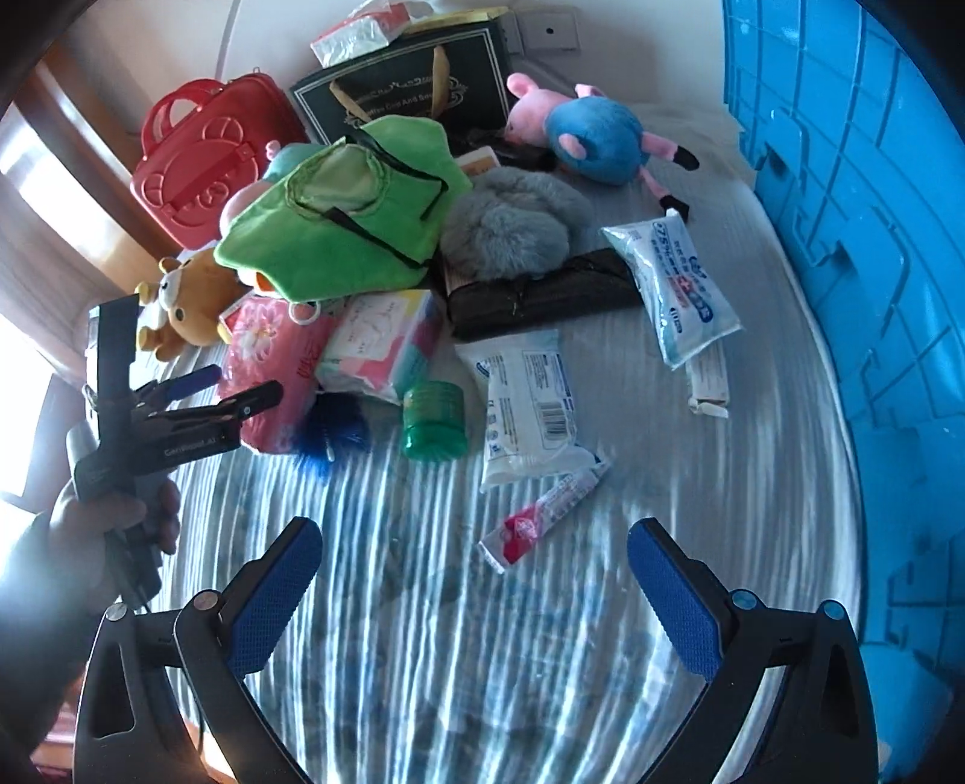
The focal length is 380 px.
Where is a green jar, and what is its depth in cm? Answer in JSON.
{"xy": [433, 423], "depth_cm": 19.2}
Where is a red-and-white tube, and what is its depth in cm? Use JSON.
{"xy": [542, 507], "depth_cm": 18.5}
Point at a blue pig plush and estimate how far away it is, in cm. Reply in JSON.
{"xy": [591, 139], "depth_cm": 22.9}
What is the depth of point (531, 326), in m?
0.241
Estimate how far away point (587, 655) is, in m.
0.160
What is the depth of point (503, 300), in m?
0.234
